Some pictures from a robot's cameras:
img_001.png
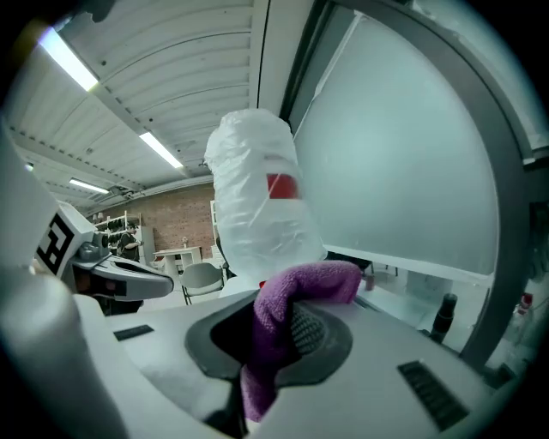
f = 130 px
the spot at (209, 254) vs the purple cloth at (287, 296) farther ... The spot at (209, 254).
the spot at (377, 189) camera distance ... 49.8 centimeters.
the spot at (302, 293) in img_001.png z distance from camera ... 8.2 centimeters.
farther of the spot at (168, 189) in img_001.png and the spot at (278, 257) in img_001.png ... The spot at (168, 189) in img_001.png.
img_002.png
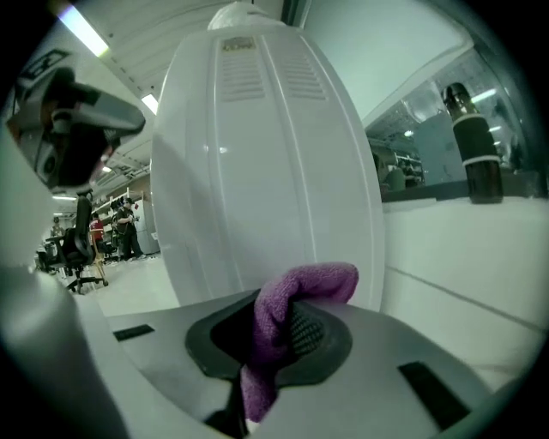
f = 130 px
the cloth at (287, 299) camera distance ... 7.8 centimeters.
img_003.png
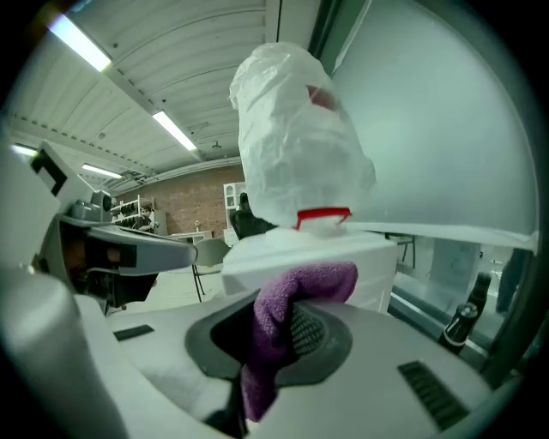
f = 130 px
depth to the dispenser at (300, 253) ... 17.1 centimeters.
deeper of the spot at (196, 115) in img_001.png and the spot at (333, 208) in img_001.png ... The spot at (196, 115) in img_001.png.
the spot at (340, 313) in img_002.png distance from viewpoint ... 6.1 centimeters.
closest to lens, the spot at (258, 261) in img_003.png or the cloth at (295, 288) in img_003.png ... The cloth at (295, 288) in img_003.png.
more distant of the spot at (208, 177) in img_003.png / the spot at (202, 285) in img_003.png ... The spot at (208, 177) in img_003.png.
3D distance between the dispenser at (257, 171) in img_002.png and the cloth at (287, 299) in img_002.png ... 11.2 centimeters.
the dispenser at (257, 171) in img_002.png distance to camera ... 12.1 centimeters.
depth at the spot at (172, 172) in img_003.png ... 286.5 centimeters.
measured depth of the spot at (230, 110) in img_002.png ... 11.2 centimeters.
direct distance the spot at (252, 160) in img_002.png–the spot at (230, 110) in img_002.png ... 6.9 centimeters.
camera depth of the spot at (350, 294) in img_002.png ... 9.3 centimeters.
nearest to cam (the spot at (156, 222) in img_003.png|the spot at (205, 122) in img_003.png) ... The spot at (205, 122) in img_003.png.
